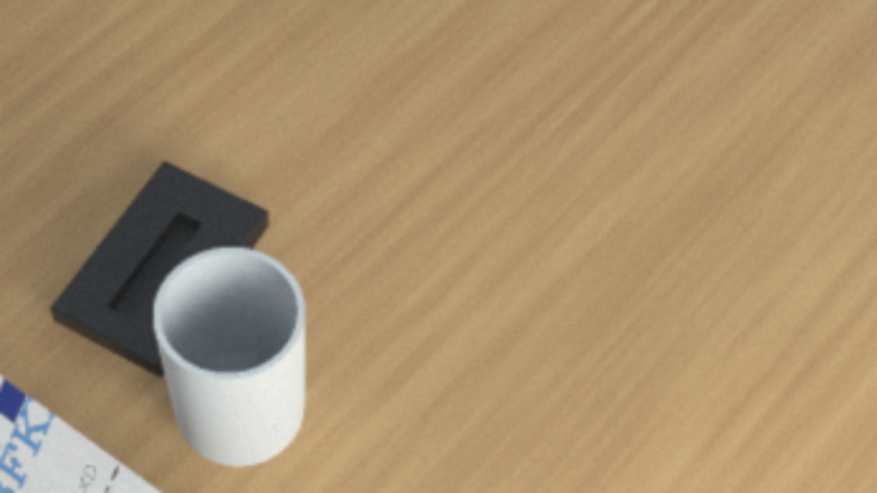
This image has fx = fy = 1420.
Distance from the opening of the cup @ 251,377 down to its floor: 6.5 centimeters
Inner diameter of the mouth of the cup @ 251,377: 4.3 centimeters
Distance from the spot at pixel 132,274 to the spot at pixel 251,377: 10.4 centimeters
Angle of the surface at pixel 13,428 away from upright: 45 degrees
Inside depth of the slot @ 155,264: 0.7 centimeters
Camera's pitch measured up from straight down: 32 degrees
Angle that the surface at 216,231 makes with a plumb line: 90 degrees
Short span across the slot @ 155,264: 1.1 centimeters
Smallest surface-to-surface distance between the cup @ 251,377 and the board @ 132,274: 0.7 centimeters
